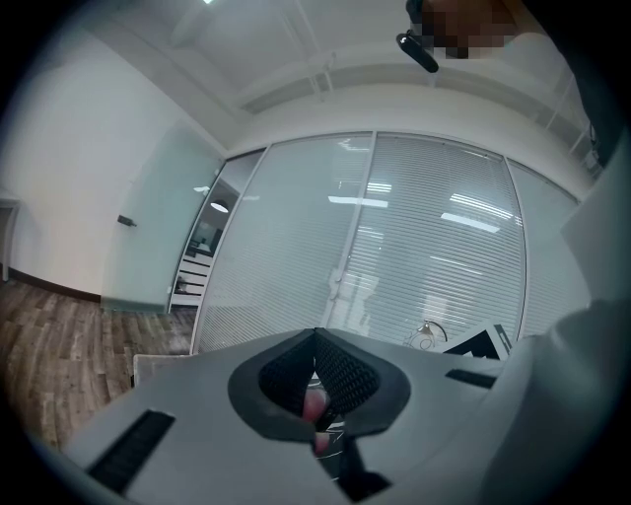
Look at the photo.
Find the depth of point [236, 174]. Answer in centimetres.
177.4 cm
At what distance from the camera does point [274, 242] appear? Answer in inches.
39.4 in
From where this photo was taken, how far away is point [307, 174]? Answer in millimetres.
1066 mm
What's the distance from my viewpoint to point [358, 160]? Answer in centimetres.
93.9 cm
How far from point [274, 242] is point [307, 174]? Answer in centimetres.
57.9 cm
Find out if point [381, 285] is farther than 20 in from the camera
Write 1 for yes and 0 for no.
1
